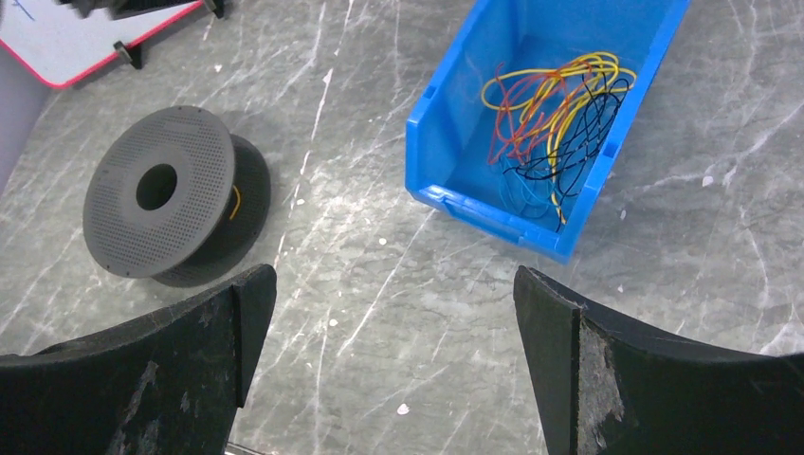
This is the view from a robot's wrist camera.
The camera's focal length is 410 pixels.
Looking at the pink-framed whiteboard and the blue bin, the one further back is the pink-framed whiteboard.
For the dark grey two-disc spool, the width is 0.20 m.
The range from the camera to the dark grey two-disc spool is 0.47 m.
